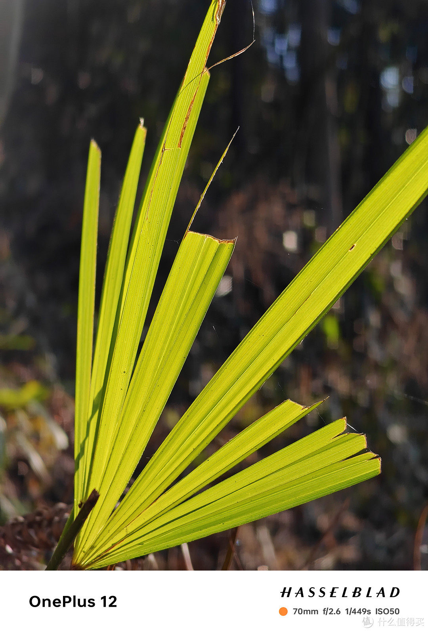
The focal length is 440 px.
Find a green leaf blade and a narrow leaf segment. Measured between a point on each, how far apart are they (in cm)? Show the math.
Green leaf blade: pixel (110, 302), depth ≈ 25.0 cm
Narrow leaf segment: pixel (87, 302), depth ≈ 25.1 cm
Offset across the image ≈ 1.3 cm
Depth offset = 25.1 − 25.0 = 0.1 cm
Straight-line distance = √(offset across the image² + depth offset²) = √(1.3² + 0.1²) = 1.3 cm
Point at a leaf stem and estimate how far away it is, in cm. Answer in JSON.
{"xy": [72, 532], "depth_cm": 23.2}
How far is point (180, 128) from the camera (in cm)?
20.5
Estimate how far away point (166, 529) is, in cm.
23.3
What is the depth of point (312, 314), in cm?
20.7
